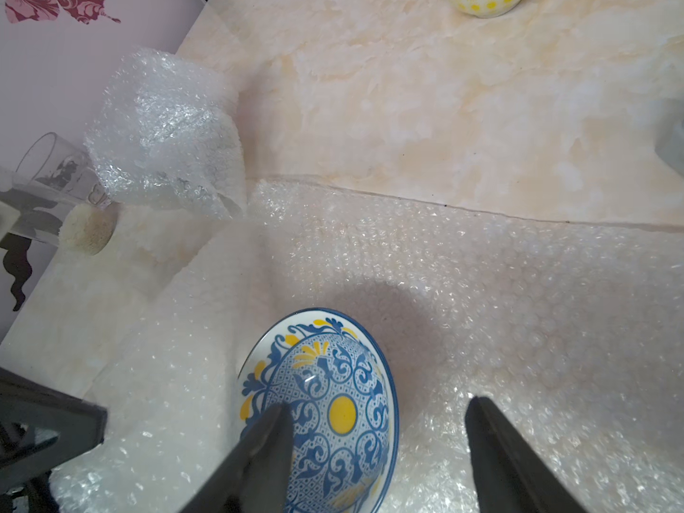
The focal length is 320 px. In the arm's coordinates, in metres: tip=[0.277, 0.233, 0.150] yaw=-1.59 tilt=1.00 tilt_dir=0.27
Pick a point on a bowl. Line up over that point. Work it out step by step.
Bowl: at (316, 366)
Where the gripper would land: (465, 419)
Gap right in the picture ≈ -0.100 m
Gap up in the picture ≈ 0.031 m
Picture right, in the arm's axes = (cos(yaw), sin(yaw)) = (cos(-1.59), sin(-1.59)) = (-0.019, -1.000)
Picture up, in the arm's axes = (-sin(yaw), cos(yaw)) = (1.000, -0.019)
Move = gap right × picture right + gap up × picture up = -0.100 × (-0.019, -1.000) + 0.031 × (1.000, -0.019) = (0.033, 0.099) m
Target = tip + move = (0.277, 0.233) + (0.033, 0.099) = (0.310, 0.332) m
Distance to move = √(0.033² + 0.099²) = 0.104 m
Lined up already (within 0.02 m)? 0.104 ≥ 0.02, so no
